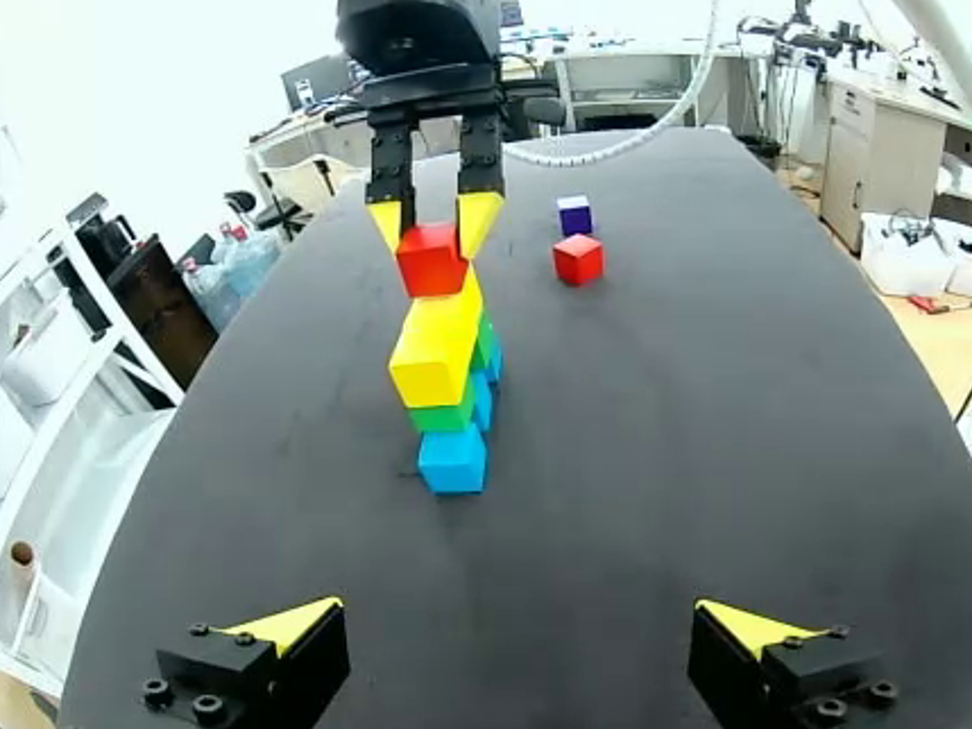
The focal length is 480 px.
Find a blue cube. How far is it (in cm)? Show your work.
Location: (452, 456)
Edge pixels: (453, 433), (453, 492)
Size in pixels = 492 - 433 = 59 px
Actual size ≈ 3.4 cm
Depth = focal length × actual size / size in pixels = 480 × 3.4 / 59 = 27.7 cm
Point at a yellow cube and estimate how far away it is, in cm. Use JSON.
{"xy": [440, 327], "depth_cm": 23.7}
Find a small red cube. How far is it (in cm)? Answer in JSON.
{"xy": [576, 254], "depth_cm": 37.1}
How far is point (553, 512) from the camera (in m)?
0.260
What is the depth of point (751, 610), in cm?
20.1
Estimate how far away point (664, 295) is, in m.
0.367
